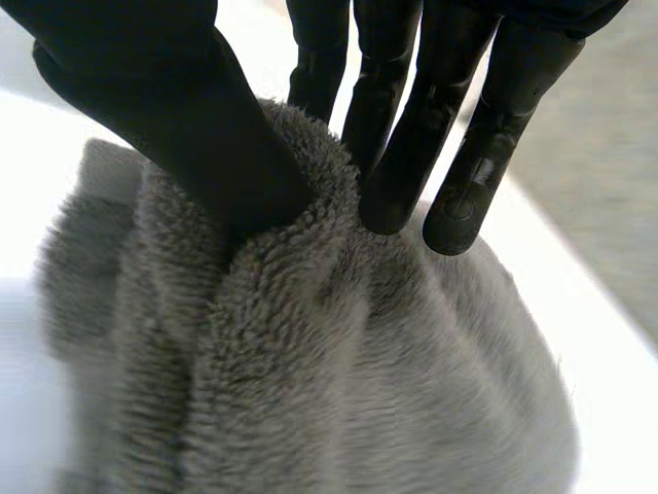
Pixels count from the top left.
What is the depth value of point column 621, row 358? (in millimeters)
481
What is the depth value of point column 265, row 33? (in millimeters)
509
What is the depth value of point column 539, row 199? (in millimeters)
754
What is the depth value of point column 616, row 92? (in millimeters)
679
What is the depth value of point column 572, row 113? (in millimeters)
732
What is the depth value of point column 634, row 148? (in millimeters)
645
